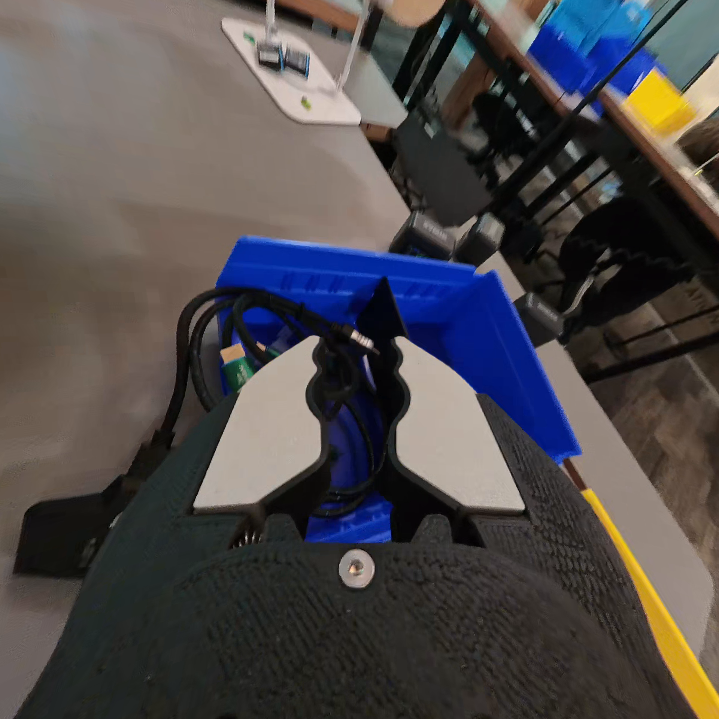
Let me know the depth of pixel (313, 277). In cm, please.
26.8
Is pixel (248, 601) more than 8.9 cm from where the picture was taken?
no
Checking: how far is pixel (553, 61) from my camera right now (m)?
1.335
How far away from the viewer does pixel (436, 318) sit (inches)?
15.9
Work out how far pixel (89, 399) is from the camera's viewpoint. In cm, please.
22.3
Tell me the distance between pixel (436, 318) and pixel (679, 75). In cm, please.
383.3
